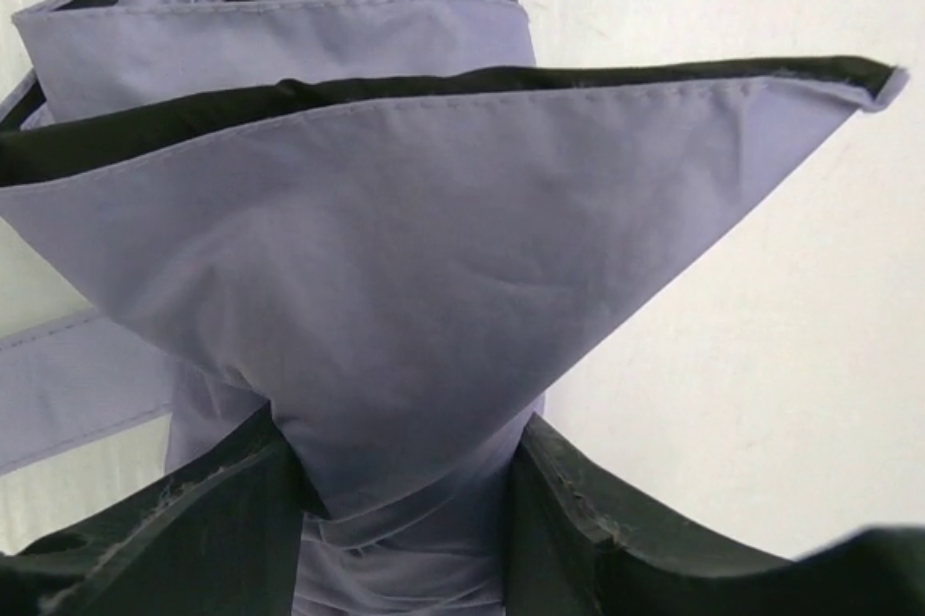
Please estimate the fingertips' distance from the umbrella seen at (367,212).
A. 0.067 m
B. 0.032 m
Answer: A.
